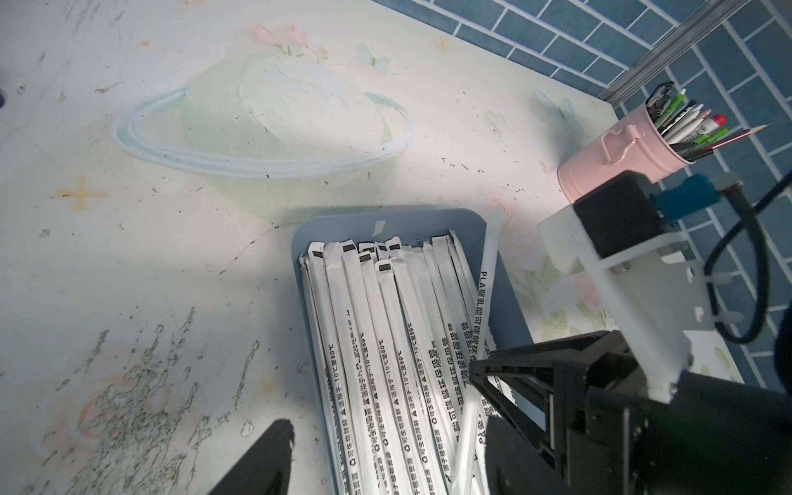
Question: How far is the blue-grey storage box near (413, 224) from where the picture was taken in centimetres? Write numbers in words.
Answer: Twenty-five centimetres

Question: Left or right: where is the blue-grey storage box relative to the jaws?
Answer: Right

